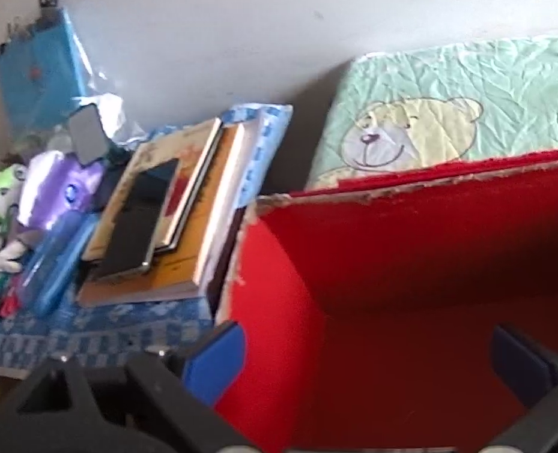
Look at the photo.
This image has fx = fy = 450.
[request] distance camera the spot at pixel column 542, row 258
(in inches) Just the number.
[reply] 9.4
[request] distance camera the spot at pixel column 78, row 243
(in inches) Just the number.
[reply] 20.3
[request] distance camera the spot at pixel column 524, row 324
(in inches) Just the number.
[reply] 10.4
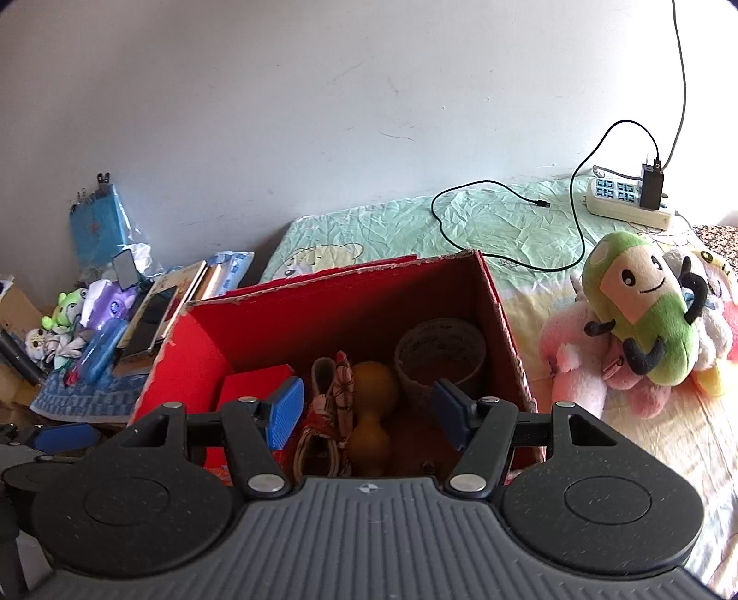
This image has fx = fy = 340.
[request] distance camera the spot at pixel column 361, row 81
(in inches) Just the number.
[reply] 20.4
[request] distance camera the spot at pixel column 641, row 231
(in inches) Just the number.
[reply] 16.4
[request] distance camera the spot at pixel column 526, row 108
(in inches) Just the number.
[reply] 20.3
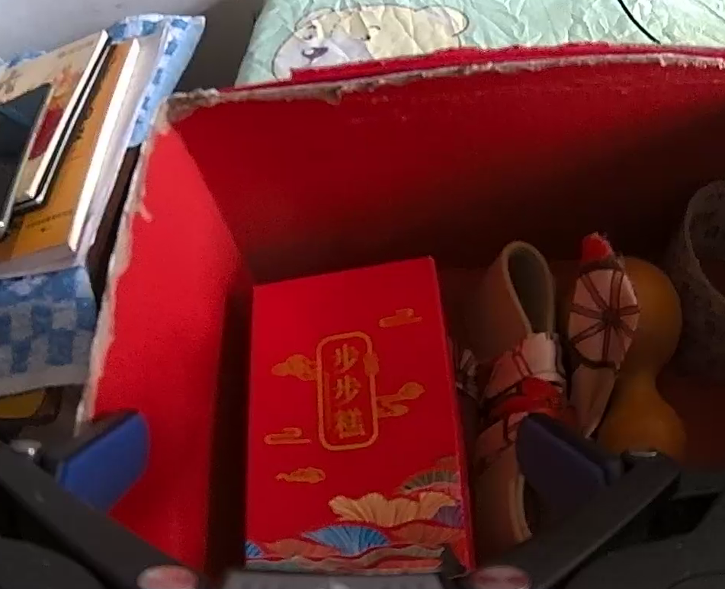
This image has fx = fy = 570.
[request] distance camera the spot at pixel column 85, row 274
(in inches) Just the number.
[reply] 13.4
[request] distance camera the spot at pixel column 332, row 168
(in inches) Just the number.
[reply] 8.8
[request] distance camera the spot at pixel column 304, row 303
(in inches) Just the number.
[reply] 9.3
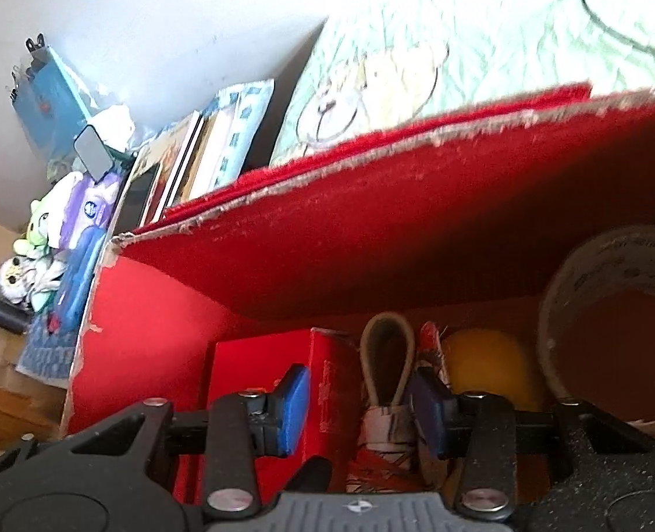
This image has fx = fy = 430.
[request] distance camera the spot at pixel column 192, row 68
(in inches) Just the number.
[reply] 24.1
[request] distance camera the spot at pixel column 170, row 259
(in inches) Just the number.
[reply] 9.0
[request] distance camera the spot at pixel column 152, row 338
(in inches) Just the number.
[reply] 9.3
